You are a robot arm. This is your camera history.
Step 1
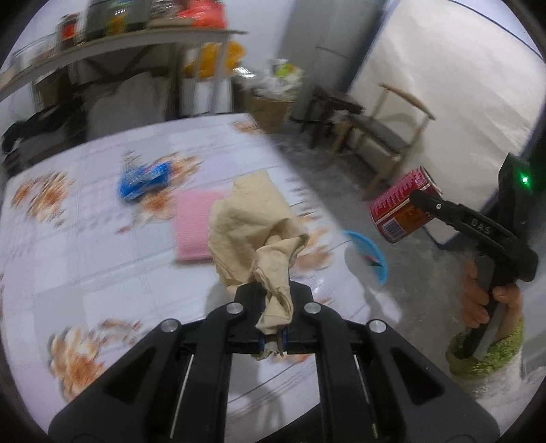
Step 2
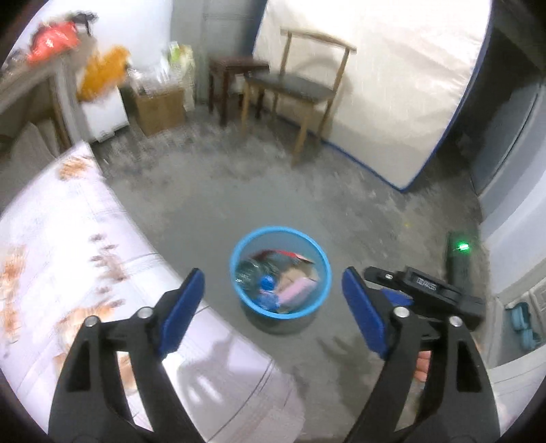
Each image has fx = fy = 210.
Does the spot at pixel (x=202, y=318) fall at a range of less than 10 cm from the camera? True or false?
false
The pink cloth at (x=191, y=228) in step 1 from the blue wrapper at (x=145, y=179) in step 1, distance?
about 12.2 cm
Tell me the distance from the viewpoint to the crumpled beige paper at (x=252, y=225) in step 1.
about 12.0 cm
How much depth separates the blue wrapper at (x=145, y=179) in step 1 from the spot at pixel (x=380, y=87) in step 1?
about 104.4 cm
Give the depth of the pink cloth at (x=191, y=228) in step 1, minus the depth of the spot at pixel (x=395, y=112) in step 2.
-70.8 cm
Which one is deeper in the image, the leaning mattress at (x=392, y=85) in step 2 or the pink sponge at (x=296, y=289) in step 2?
the leaning mattress
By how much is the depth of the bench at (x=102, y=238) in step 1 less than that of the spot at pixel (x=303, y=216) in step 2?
69.3 cm
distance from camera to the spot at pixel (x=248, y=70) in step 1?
about 145.2 cm
